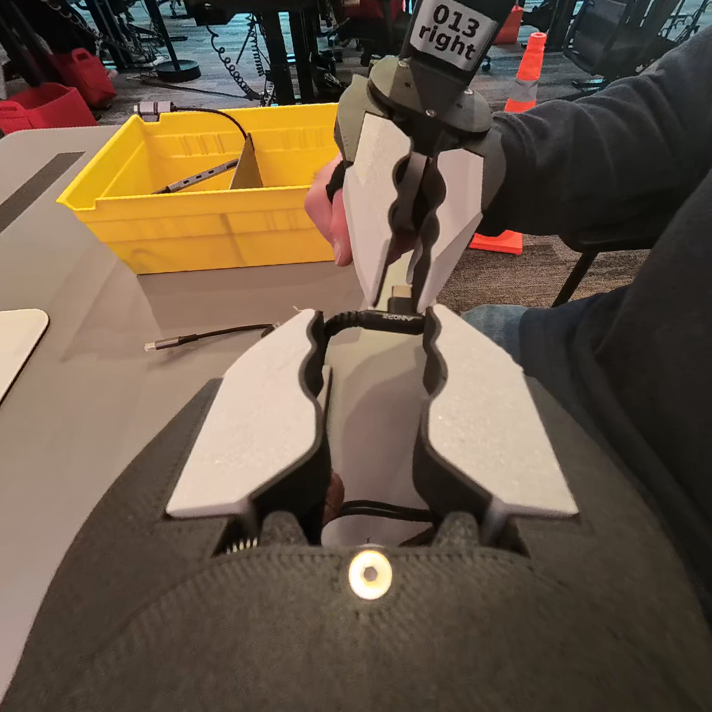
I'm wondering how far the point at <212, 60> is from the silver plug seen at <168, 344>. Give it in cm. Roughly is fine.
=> approximately 445 cm
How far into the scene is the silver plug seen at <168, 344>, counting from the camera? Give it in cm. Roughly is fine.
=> approximately 33 cm
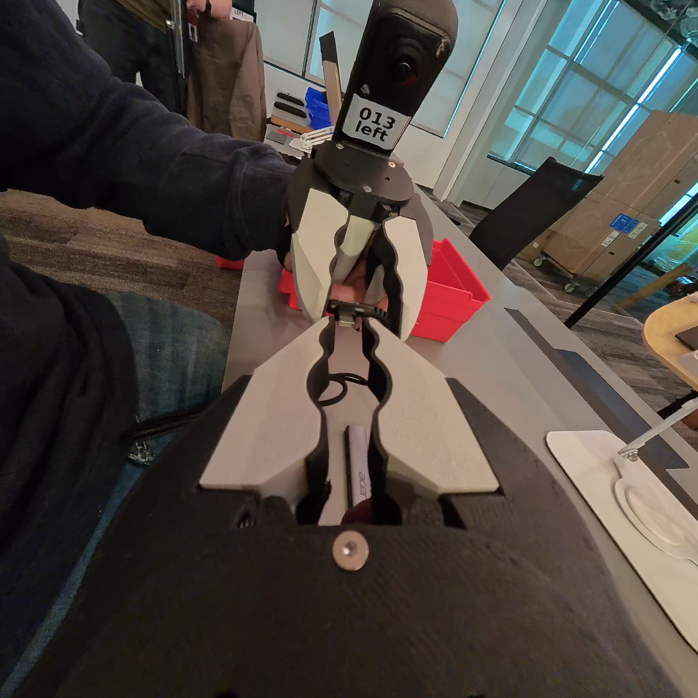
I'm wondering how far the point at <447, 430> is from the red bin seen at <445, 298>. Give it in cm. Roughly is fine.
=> approximately 37 cm
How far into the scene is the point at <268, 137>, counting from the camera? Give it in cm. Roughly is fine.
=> approximately 123 cm
